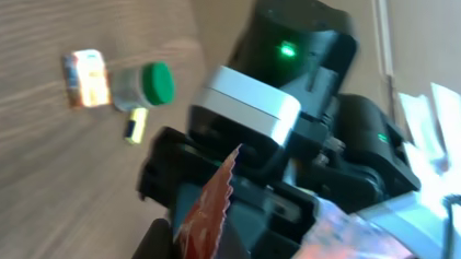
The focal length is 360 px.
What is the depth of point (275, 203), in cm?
19.6
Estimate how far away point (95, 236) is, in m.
0.471
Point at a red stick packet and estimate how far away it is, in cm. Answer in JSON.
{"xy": [198, 235], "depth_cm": 7.5}
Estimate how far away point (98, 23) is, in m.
0.548
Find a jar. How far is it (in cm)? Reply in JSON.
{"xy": [142, 85], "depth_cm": 51.3}
